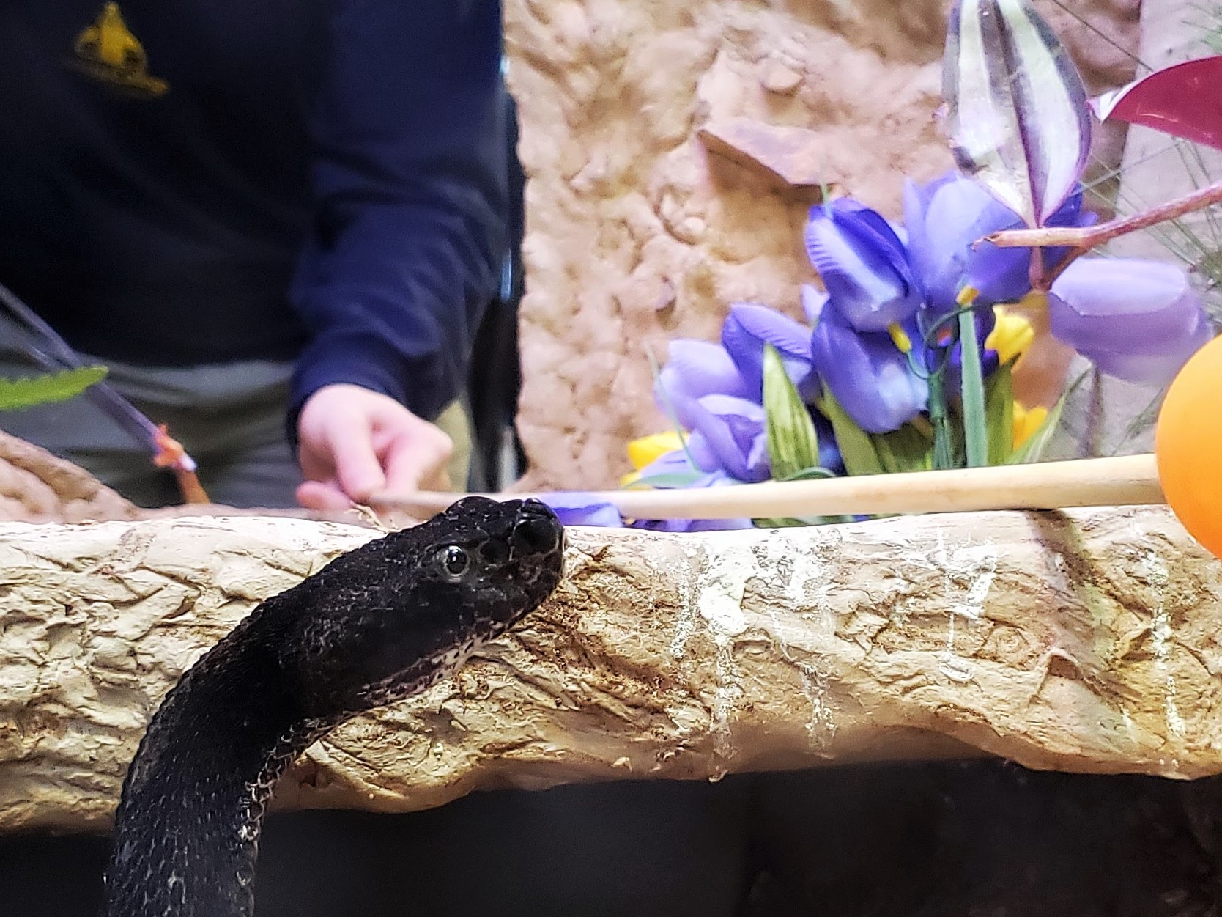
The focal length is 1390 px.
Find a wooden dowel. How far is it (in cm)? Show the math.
Position in the image: (879, 496)
Opposite edges: (374, 503), (1159, 482)
Size in the image = √((1159 − 374)² + (503 − 482)²) = 785 px
Physical size ≈ 14.4 cm
Depth = focal length × physical size / size in the image = 1390 × 14.4 / 785 = 25.5 cm
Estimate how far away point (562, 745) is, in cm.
26.2
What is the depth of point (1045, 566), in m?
0.270
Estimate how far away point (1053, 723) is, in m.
0.264
